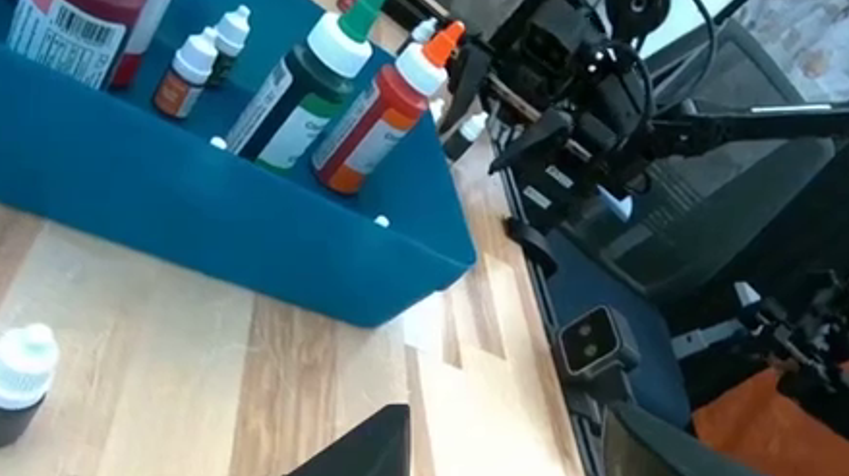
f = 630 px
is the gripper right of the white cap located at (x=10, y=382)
Yes
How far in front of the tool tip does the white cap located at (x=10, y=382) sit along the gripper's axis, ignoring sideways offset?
Approximately 55 millimeters
